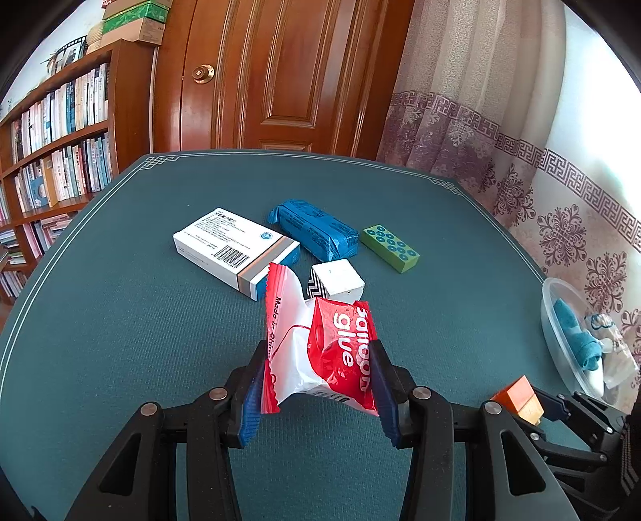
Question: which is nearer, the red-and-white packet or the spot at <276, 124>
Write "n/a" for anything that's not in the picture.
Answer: The red-and-white packet

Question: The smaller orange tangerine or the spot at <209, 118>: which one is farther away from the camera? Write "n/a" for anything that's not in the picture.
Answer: n/a

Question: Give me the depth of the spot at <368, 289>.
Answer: Around 0.215 m

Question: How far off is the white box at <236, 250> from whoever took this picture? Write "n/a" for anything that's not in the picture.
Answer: Around 0.191 m

